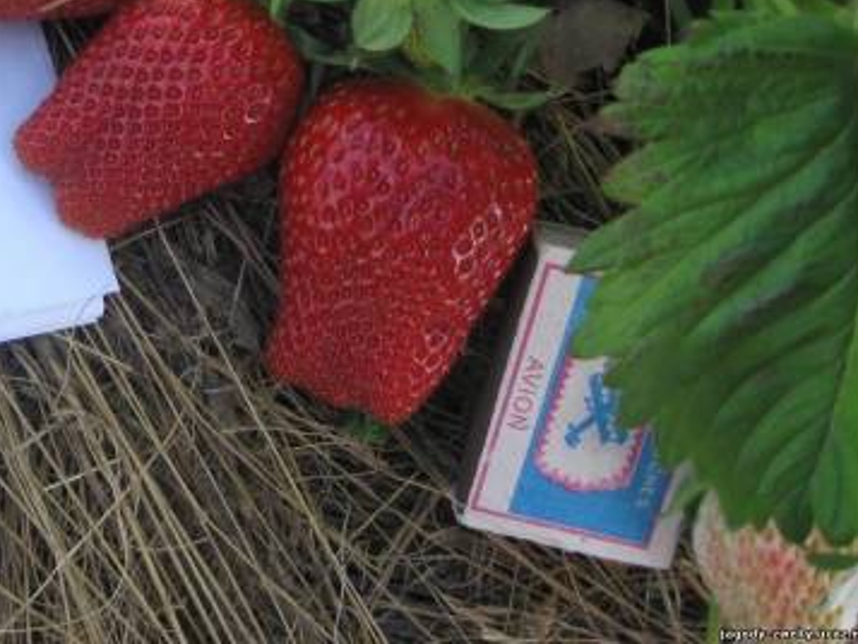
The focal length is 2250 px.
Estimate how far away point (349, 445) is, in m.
0.39
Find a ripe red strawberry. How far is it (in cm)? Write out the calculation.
Location: (392, 241)
Edges: (340, 407), (436, 94)
Size in the image = √((436 - 340)² + (407 - 94)²) = 327 px
Physical size ≈ 5.2 cm
Depth = focal length × physical size / size in the image = 2250 × 5.2 / 327 = 35.8 cm
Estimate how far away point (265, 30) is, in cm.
36.3
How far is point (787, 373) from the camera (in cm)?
33.1
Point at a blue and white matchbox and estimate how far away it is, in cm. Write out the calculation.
Location: (565, 436)
Edges: (537, 229), (592, 553)
Size in the image = √((592 - 537)² + (553 - 229)²) = 329 px
Physical size ≈ 5.5 cm
Depth = focal length × physical size / size in the image = 2250 × 5.5 / 329 = 37.6 cm
